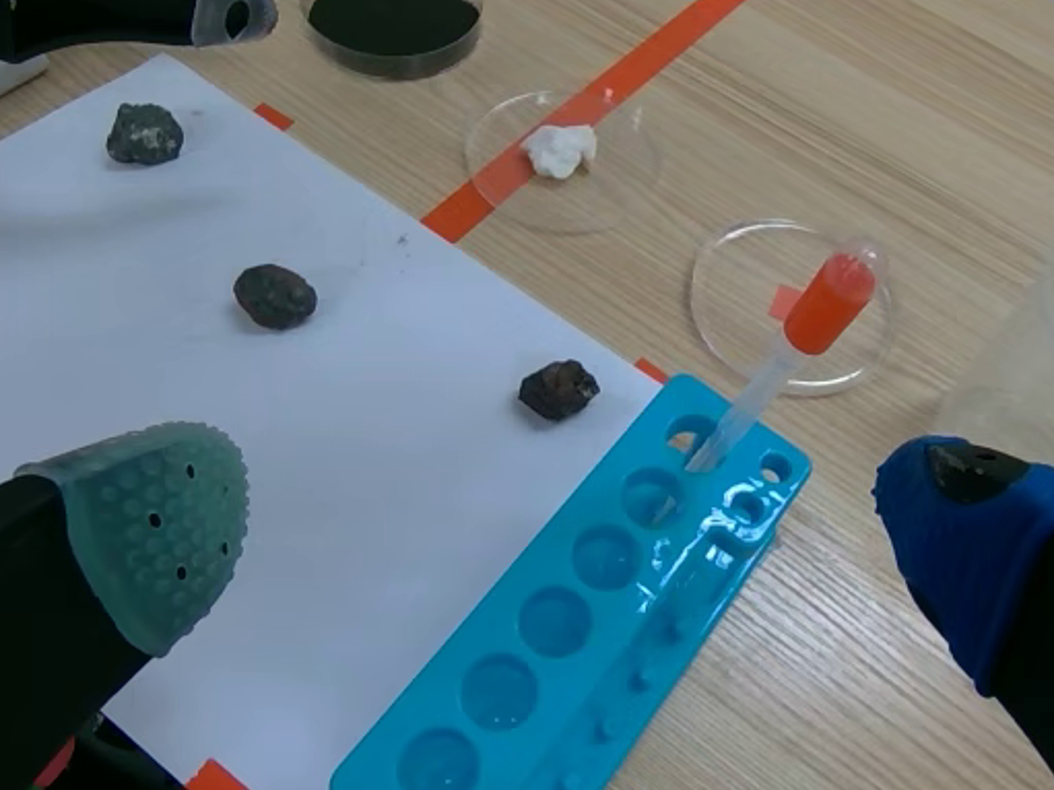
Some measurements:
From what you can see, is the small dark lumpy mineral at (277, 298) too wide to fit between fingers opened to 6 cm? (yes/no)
No.
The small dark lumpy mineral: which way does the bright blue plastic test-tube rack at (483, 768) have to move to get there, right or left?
Left.
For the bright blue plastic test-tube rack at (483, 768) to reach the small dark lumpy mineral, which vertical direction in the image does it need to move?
Up.
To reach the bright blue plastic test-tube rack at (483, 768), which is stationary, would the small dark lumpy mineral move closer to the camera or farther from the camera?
Closer.
